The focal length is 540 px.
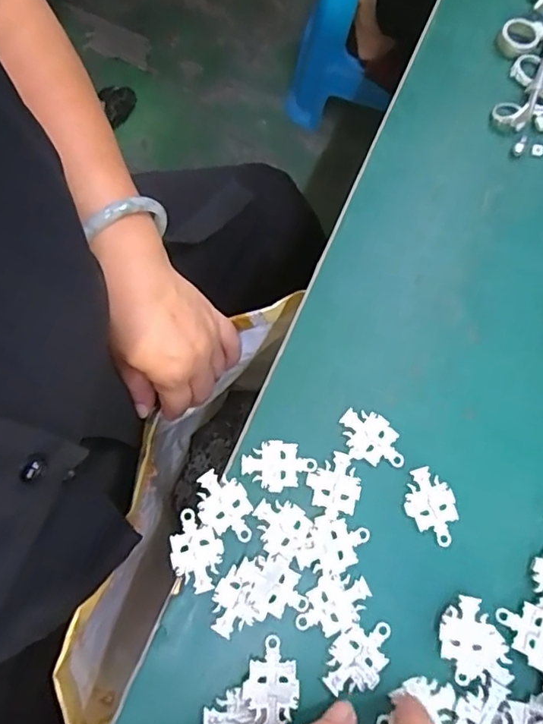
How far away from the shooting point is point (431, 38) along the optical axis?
0.36 meters

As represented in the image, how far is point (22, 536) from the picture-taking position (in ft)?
0.75

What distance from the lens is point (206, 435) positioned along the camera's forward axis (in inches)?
30.93

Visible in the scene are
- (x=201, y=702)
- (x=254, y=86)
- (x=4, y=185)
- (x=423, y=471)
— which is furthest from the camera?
(x=254, y=86)

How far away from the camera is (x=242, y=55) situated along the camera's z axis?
1.19 meters

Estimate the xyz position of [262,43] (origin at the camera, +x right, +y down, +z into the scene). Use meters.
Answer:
(-0.021, -0.755, 1.223)

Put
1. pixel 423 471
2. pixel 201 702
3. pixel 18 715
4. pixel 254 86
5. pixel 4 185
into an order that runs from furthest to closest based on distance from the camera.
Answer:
pixel 254 86
pixel 18 715
pixel 423 471
pixel 201 702
pixel 4 185

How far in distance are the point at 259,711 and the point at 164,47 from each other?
4.447ft

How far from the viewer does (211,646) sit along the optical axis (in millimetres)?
267

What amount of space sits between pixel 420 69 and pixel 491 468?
0.26 meters

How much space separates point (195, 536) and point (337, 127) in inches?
43.63

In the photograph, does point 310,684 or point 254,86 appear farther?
point 254,86

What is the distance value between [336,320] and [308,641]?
16.5cm

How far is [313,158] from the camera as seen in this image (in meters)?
1.23

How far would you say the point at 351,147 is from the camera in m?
1.20

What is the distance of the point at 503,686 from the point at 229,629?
0.13 meters

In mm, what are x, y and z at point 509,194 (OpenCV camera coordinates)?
(149, -106, 334)

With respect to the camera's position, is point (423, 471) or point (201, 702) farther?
point (423, 471)

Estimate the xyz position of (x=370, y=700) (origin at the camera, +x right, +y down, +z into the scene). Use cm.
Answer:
(4.6, 15.6, 26.4)

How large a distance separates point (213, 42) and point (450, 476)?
4.134 ft

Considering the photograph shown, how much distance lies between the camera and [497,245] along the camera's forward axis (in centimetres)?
32.8

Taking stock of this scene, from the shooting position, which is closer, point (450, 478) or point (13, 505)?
point (13, 505)

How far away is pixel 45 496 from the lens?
23.4cm
